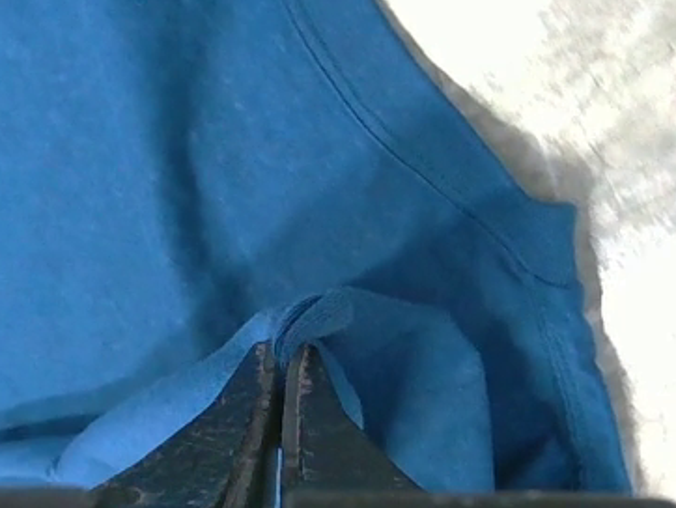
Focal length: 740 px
**Question:** Depth difference? pixel (103,243) vs. pixel (389,230).
a) 2.5 in
b) 4.0 in
c) 1.5 in
**Answer:** a

**Question:** Pixel (587,146) vs pixel (105,105): is the first one nearer the camera?
a) Yes
b) No
**Answer:** a

**Question:** Work out how far pixel (589,228) is from the camera's viewpoint.
a) 4.8 in
b) 7.7 in
**Answer:** b

**Question:** Can you tell how far pixel (402,359) is from the camera?
a) 8.3 in
b) 39.1 in
c) 18.0 in
**Answer:** a

**Question:** Checking: how far is pixel (589,228) from pixel (389,230)?
a) 3.7 in
b) 6.0 in
c) 2.2 in
d) 9.7 in
**Answer:** c

